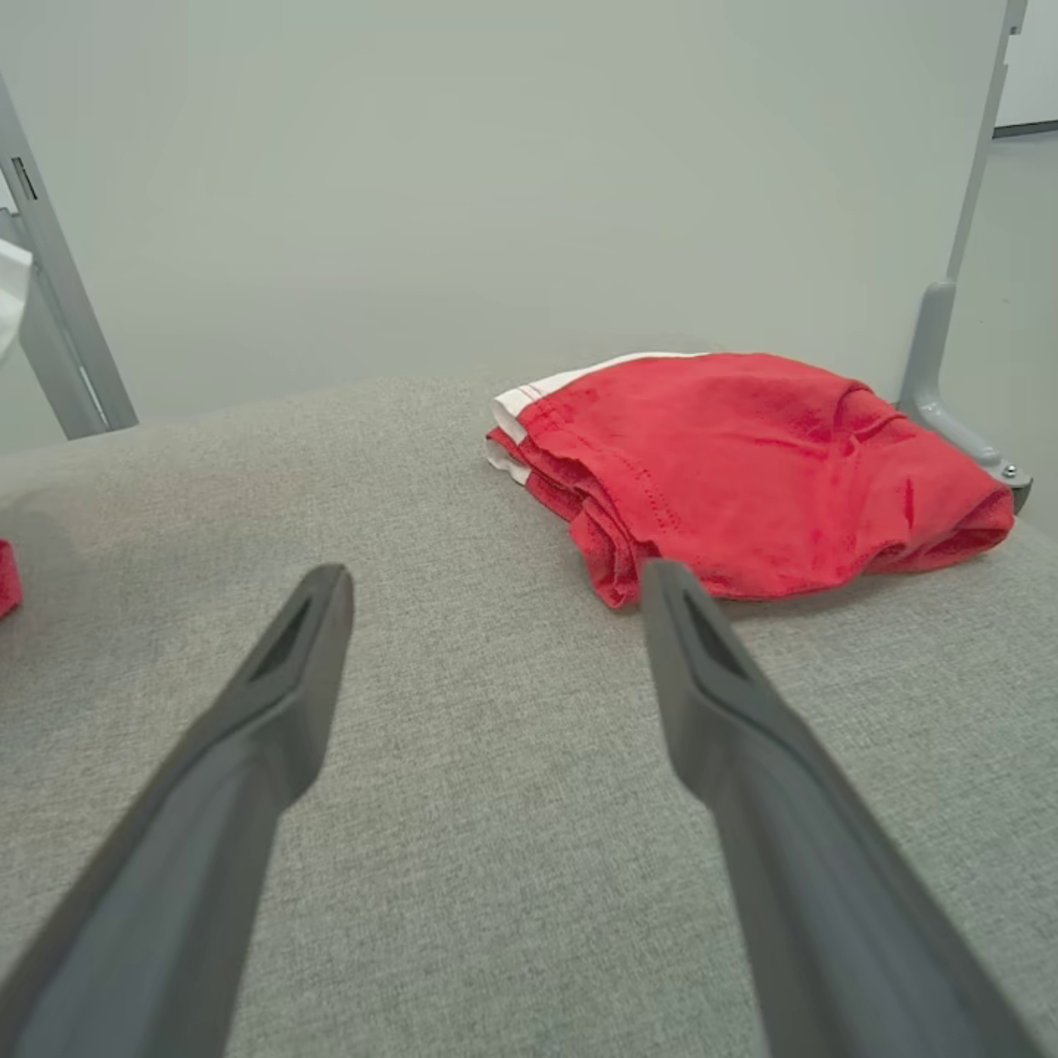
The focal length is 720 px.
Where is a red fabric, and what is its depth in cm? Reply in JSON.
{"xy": [728, 460], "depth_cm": 27.2}
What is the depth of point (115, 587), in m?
0.297
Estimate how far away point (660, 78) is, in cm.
69.8
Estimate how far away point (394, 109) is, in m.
0.662
